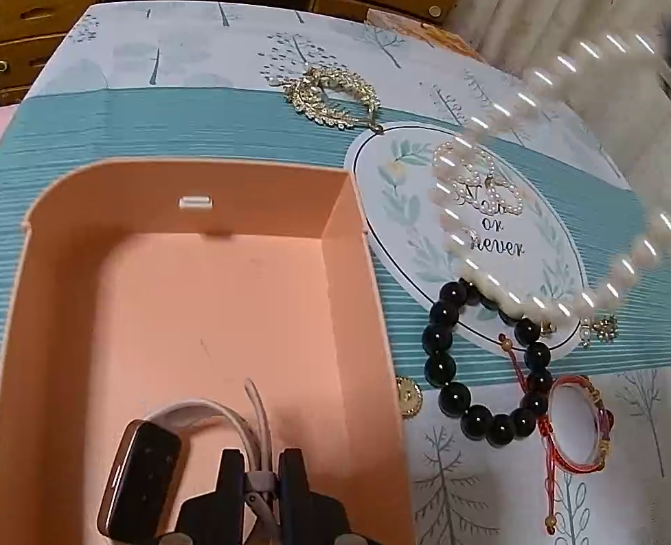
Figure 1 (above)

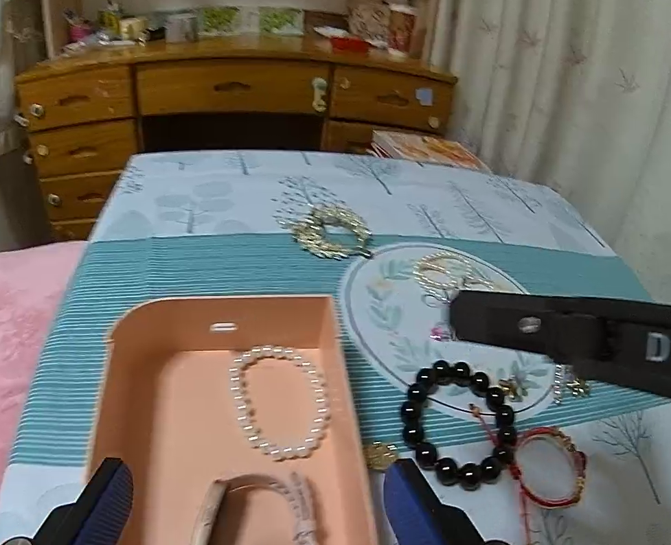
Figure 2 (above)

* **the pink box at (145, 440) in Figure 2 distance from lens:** 0.206 m
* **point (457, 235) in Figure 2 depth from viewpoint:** 0.449 m
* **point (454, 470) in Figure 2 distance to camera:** 0.217 m
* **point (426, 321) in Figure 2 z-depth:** 0.329 m
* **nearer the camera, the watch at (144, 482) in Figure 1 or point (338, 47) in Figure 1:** The watch at (144, 482) in Figure 1
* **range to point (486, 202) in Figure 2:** 0.538 m
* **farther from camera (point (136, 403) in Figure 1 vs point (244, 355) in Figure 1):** Point (244, 355) in Figure 1
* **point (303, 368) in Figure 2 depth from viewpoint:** 0.264 m
